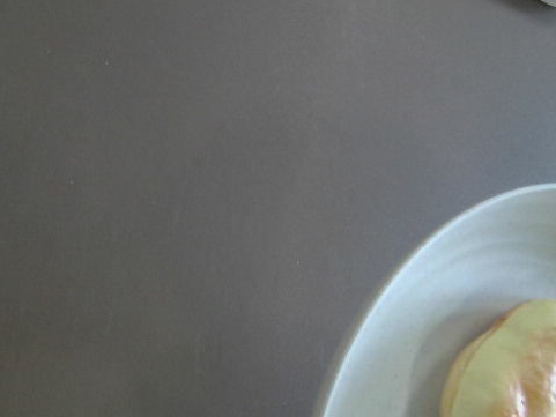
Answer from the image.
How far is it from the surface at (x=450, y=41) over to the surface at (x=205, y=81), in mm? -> around 155 mm
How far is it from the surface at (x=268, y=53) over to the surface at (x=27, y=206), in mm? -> around 140 mm
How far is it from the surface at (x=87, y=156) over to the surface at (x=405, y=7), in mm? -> around 201 mm
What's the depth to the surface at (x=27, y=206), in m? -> around 0.224 m
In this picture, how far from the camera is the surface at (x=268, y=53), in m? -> around 0.281 m
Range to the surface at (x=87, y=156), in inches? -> around 9.3 in
